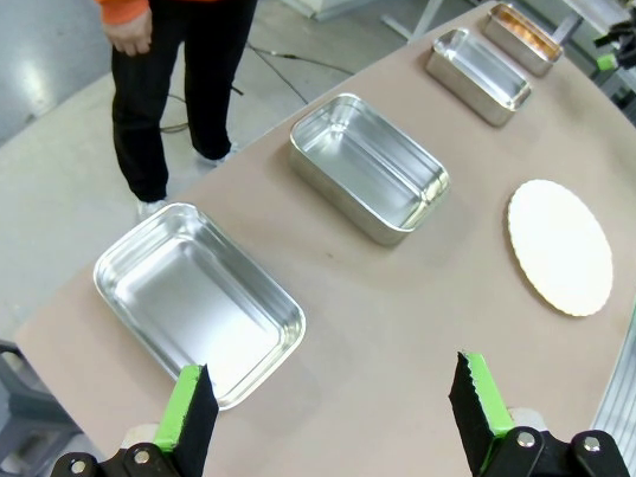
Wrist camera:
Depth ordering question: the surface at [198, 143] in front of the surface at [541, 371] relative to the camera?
Nope.
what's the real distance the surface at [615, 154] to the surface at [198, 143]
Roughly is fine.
1235 millimetres.
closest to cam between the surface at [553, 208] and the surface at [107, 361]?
The surface at [107, 361].
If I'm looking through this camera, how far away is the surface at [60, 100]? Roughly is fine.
1510 millimetres.
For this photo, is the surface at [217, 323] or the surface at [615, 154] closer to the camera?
The surface at [217, 323].
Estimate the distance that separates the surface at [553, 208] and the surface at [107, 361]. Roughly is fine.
652 millimetres.
